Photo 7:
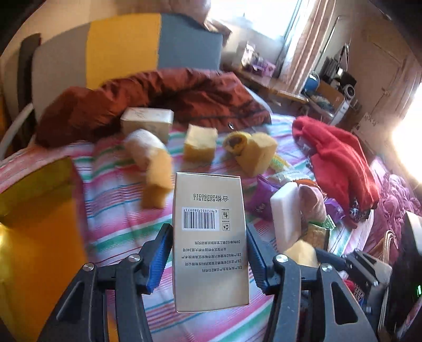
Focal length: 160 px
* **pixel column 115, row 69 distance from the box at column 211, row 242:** 0.906m
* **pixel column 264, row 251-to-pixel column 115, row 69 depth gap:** 0.482m
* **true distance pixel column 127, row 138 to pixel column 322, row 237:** 0.358m
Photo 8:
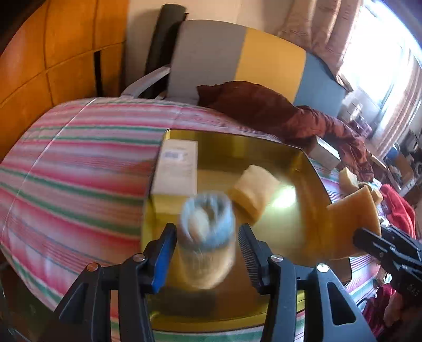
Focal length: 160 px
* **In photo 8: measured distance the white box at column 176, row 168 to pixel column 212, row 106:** 0.331m
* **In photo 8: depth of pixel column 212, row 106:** 0.449m
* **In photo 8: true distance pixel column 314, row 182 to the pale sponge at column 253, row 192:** 0.148m
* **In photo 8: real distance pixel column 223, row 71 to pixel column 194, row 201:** 0.899m
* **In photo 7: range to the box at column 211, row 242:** 0.101m
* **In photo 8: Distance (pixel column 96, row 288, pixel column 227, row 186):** 0.238m
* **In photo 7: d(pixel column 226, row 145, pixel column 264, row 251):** 0.274m
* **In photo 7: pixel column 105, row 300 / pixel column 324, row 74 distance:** 2.672m
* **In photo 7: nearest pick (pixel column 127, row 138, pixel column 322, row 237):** pixel column 322, row 237
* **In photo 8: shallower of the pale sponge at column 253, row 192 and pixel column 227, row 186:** the pale sponge at column 253, row 192
